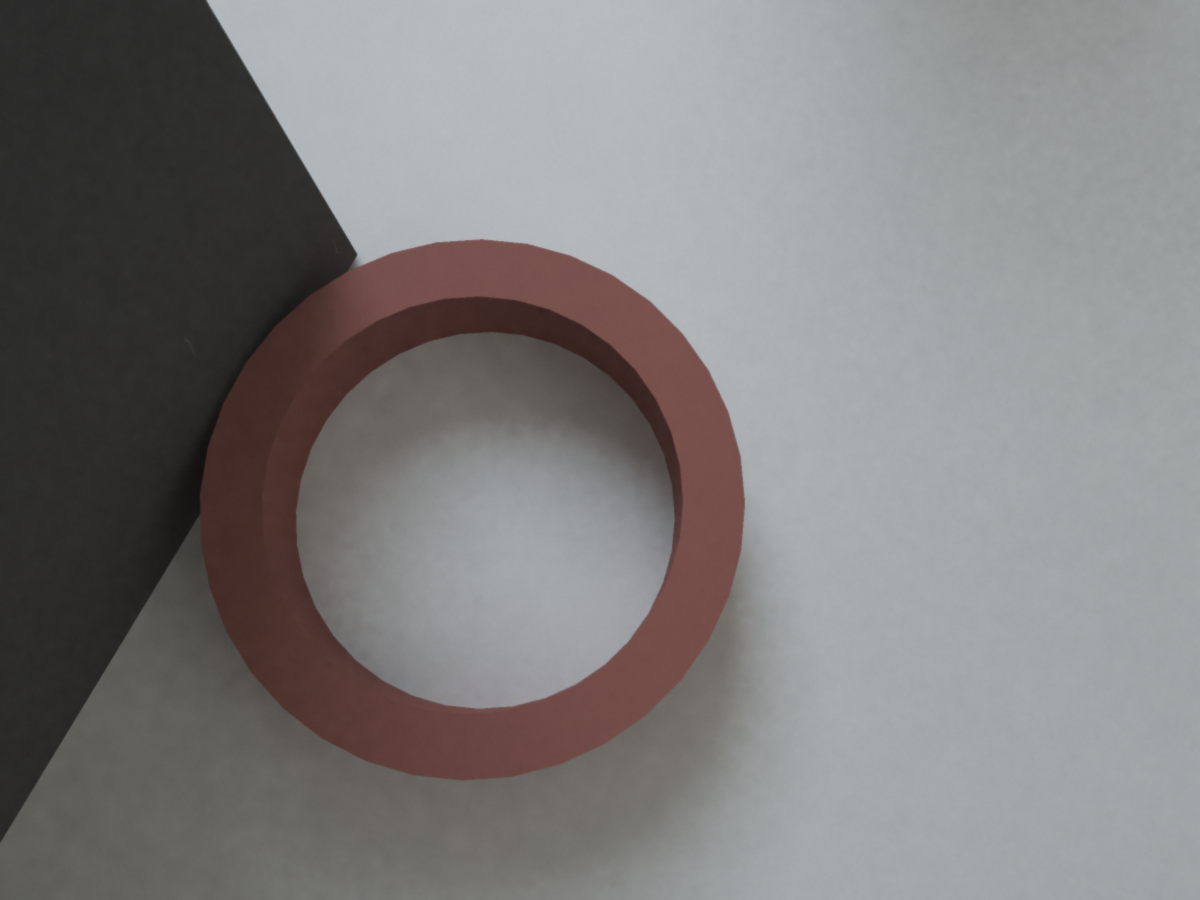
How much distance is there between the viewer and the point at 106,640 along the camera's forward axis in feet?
0.727

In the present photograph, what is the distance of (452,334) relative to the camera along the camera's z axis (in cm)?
23.9

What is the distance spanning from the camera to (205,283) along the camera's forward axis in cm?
18.7

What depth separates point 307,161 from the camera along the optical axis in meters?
0.247

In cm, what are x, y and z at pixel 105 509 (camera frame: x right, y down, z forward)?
(-8.2, 1.0, 19.4)

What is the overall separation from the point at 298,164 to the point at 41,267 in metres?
0.061

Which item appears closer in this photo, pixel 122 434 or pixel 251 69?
pixel 122 434

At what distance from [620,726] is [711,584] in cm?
3.0

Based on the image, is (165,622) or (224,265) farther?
(165,622)

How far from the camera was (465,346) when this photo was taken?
9.44 inches

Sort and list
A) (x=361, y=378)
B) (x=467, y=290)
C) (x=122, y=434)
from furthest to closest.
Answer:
(x=361, y=378) > (x=467, y=290) > (x=122, y=434)

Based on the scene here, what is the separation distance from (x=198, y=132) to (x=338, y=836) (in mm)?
133

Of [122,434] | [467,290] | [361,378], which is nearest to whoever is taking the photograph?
[122,434]

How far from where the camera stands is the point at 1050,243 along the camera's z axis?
24.4cm

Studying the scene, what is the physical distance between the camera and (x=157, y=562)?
22.6 centimetres

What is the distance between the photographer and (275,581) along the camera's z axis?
20.7 centimetres

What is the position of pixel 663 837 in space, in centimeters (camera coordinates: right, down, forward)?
(1.2, 7.4, 22.3)

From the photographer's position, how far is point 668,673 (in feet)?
0.671

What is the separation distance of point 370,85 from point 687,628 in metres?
0.135

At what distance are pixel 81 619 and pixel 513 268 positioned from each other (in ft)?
0.328

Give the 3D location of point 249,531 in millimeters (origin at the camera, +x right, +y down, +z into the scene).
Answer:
(-63, 15, 209)

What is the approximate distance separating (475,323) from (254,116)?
0.226 feet
